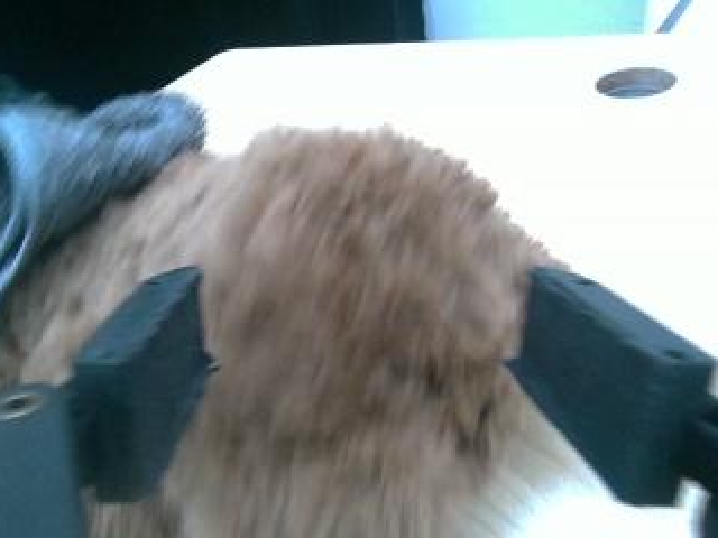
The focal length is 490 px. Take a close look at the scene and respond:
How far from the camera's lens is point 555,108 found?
14.46 inches

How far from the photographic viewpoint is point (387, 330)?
14.3cm

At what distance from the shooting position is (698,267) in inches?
9.24

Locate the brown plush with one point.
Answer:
(351, 225)

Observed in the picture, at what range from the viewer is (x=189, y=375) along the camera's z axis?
0.083m

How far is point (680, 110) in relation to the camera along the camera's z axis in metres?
0.329

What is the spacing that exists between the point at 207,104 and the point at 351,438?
1.717 feet

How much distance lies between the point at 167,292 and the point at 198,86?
2.036 feet

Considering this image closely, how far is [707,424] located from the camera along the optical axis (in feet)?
0.224

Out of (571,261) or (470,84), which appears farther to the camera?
(470,84)

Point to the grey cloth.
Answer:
(37, 169)

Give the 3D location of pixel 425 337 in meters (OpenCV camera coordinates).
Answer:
(0.019, 0.020, 0.142)

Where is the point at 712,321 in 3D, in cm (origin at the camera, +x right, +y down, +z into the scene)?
(14.6, 2.2, 21.3)

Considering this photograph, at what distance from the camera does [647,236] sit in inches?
10.04

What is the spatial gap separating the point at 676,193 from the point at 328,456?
0.808ft

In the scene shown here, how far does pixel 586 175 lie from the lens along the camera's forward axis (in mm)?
301

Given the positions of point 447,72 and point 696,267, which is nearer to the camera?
point 696,267

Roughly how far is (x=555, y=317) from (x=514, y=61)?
41.5cm

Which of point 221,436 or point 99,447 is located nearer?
point 99,447
